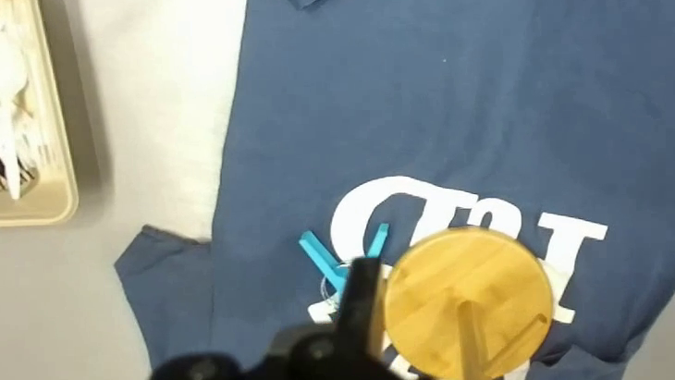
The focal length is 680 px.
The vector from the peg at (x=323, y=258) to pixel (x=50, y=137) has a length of 25.8 centimetres.
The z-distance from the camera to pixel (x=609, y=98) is 56.7 centimetres.
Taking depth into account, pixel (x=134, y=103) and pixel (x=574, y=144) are 39.2 centimetres apart.
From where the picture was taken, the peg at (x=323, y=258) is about 64.2 centimetres away.
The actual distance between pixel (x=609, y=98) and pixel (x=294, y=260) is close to 32.5 centimetres.
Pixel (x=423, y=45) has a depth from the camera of 57.4 centimetres.
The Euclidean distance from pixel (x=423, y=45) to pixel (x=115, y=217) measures 33.1 centimetres.
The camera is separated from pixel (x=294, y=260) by 65.5 centimetres.
